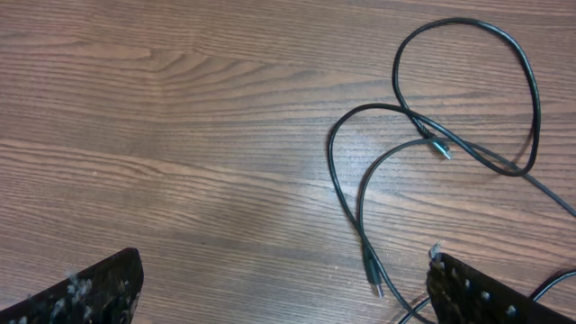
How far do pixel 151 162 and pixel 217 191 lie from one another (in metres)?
0.079

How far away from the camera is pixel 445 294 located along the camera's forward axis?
3.36 inches

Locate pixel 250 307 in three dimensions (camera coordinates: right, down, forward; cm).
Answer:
(-3.8, 14.5, 29.3)

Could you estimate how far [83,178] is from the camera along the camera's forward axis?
31.4cm

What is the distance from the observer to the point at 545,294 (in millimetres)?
287

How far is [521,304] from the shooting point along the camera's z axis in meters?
0.062

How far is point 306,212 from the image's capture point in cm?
30.2

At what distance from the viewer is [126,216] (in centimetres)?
30.7

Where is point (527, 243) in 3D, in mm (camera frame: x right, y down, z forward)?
(242, 82, 293)

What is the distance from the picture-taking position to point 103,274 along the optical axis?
3.00 inches

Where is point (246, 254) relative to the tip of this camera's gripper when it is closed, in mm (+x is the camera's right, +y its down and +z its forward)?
(-43, 60, 204)

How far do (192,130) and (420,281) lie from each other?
0.929ft

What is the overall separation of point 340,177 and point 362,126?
0.060 metres

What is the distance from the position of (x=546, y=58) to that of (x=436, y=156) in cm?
16.6

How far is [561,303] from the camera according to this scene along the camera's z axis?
28.6 centimetres

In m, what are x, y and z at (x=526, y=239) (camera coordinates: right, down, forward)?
(0.241, 0.078, 0.294)

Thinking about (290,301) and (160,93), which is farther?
(160,93)

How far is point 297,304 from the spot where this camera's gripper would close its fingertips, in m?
0.225

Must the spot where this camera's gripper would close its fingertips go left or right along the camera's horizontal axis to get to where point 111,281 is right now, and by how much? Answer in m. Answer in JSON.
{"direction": "left", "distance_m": 0.048}

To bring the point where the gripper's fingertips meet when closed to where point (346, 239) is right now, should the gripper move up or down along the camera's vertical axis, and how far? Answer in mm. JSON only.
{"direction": "down", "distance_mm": 45}

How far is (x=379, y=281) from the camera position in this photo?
29.0 centimetres

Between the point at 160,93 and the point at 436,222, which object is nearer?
the point at 436,222

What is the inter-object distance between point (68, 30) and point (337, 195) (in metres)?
0.360

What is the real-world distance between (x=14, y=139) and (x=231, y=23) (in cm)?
27.3

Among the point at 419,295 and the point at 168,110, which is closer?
the point at 419,295
